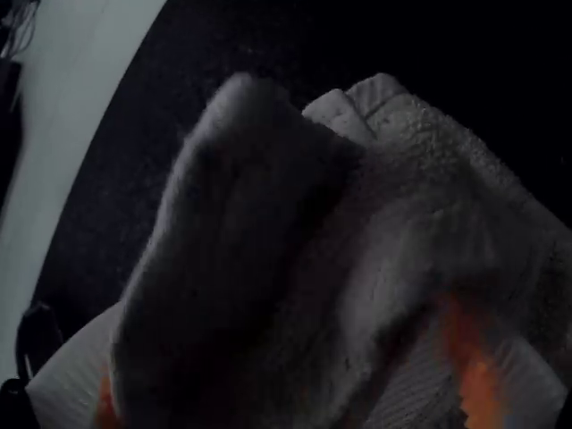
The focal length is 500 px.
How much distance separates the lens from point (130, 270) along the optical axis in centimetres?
28.8

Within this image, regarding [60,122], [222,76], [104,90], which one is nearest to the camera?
[222,76]

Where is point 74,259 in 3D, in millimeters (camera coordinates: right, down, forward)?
(-170, 28, 352)

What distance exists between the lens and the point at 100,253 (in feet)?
1.054

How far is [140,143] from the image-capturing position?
11.99 inches

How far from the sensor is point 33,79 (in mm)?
654

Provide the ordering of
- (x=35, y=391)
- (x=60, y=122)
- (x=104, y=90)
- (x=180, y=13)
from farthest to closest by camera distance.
(x=60, y=122) > (x=104, y=90) > (x=180, y=13) > (x=35, y=391)

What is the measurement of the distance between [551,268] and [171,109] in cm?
23.3

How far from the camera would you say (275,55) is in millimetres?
230

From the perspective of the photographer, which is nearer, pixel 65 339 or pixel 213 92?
pixel 213 92

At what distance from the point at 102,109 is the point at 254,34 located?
216mm

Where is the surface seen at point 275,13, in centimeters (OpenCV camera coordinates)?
(-0.9, -10.9, 23.6)

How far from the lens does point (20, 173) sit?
1.922ft

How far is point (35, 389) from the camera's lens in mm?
85

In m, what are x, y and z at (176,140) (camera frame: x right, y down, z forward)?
(-0.067, -0.048, 0.275)

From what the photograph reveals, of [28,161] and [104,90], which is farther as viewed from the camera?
[28,161]

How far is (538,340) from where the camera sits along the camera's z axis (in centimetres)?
12.8

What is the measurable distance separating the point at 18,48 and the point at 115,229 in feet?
2.710

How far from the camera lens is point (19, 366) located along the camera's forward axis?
0.428 m

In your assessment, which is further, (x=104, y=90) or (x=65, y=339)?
(x=104, y=90)

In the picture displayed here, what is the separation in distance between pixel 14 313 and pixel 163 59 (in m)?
0.408

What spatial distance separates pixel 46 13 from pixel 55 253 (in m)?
0.590

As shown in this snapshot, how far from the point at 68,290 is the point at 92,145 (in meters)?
0.118
